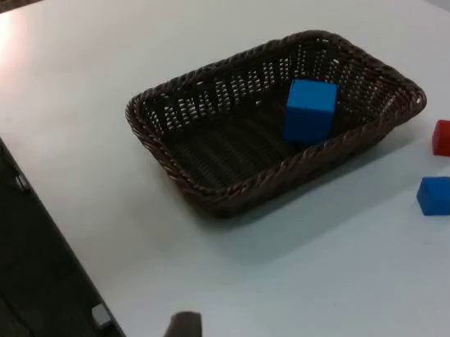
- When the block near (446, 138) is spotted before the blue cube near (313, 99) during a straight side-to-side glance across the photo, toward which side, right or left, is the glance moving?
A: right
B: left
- B
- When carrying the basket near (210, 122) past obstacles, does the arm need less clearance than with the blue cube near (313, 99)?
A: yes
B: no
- B
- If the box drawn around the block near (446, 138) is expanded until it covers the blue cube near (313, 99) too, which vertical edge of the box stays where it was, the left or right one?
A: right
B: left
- A
